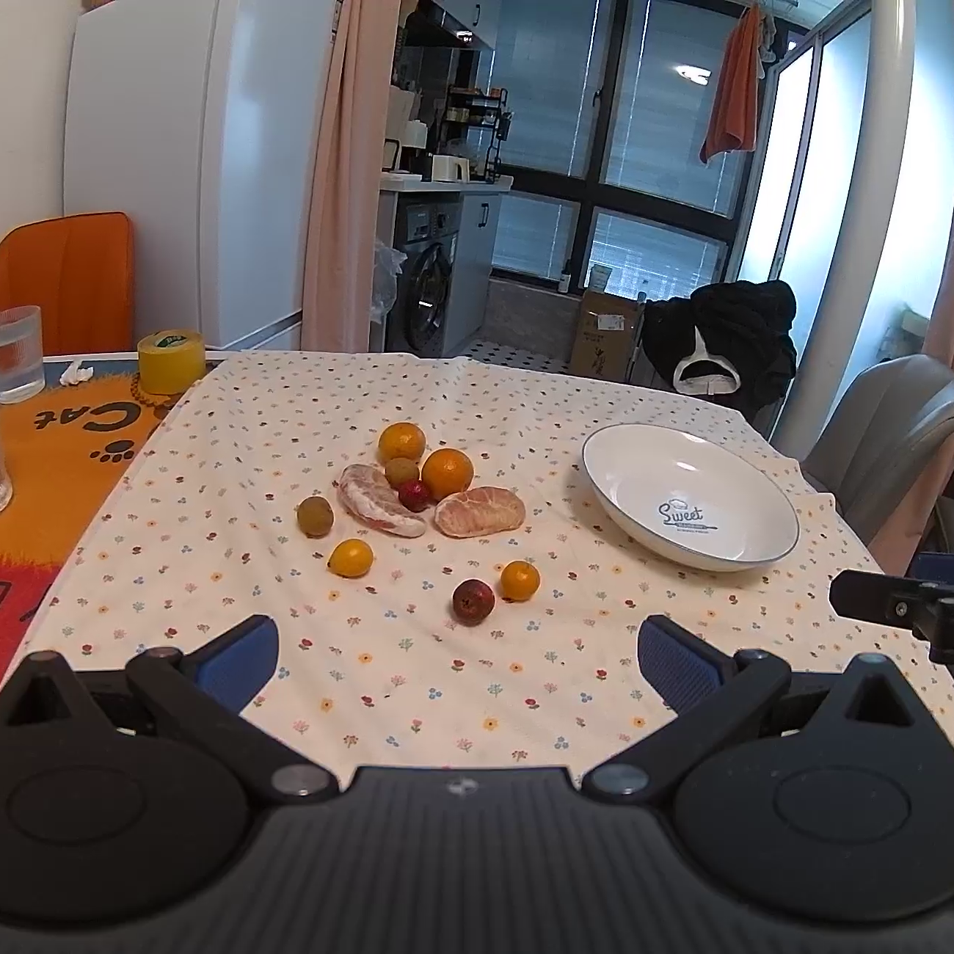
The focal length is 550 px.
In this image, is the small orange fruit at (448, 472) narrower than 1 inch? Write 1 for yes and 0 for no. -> 0
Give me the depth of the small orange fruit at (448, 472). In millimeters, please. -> Its depth is about 412 millimeters.
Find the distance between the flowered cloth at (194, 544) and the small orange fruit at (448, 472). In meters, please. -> roughly 0.193 meters
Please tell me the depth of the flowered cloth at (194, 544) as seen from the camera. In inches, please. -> It's 13.5 inches away.
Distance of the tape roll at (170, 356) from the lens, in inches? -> Around 20.1 inches.
